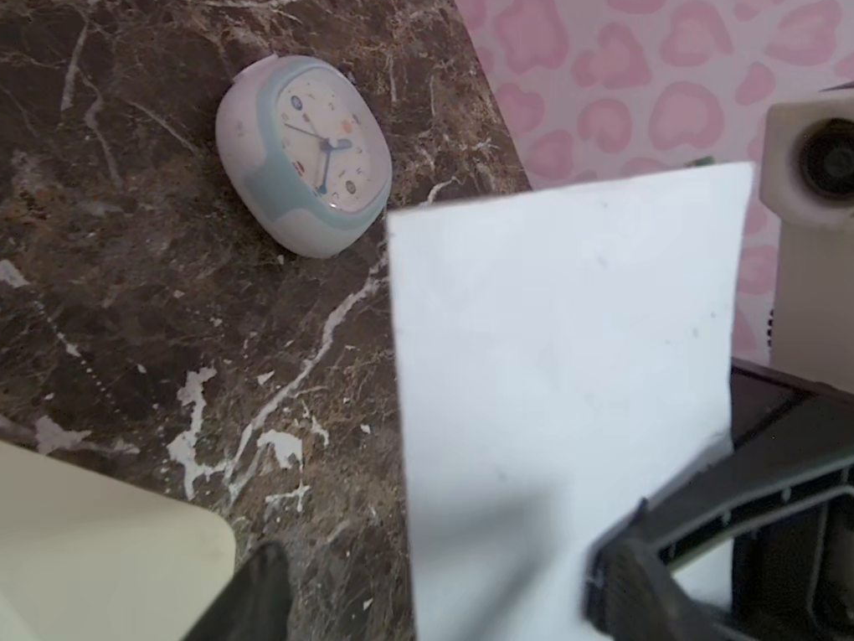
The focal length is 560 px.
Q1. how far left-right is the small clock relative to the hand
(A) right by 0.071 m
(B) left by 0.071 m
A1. B

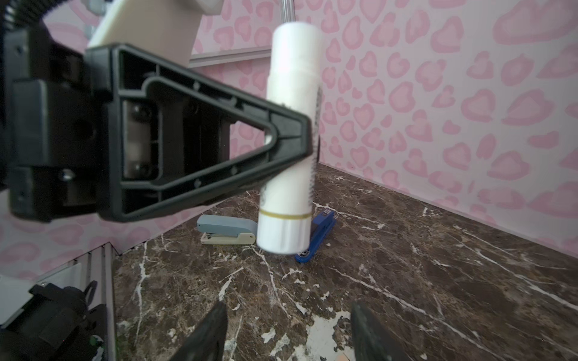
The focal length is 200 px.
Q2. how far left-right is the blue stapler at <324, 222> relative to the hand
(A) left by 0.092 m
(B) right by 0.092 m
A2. B

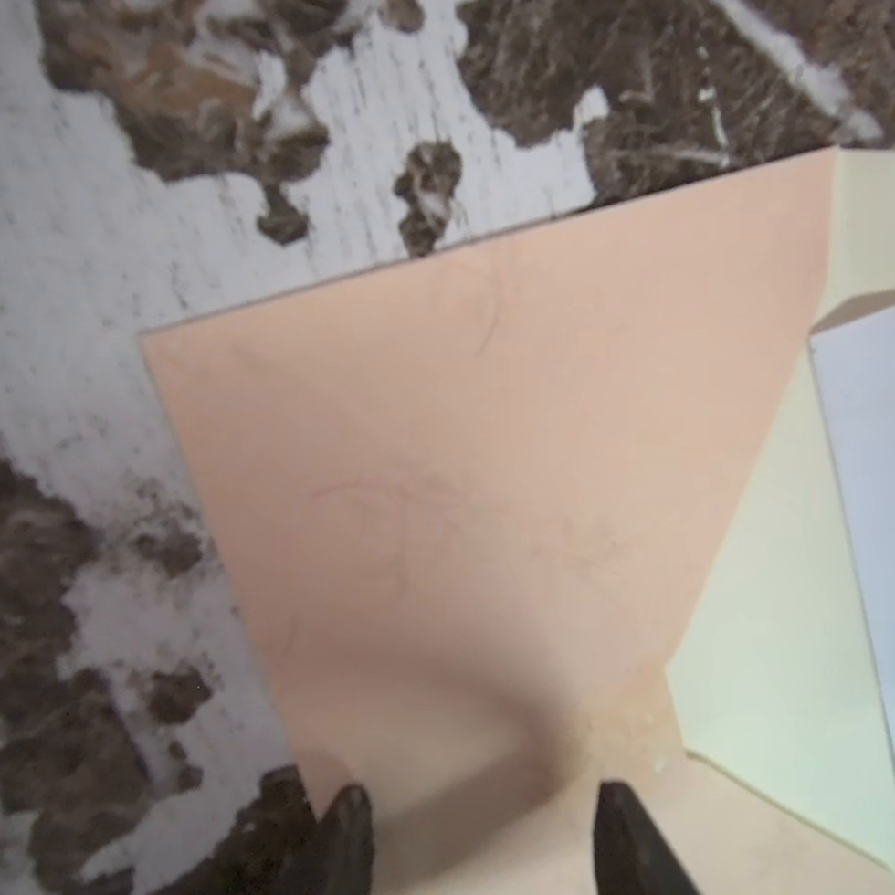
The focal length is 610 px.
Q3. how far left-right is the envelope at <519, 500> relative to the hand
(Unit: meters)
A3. right by 0.007 m

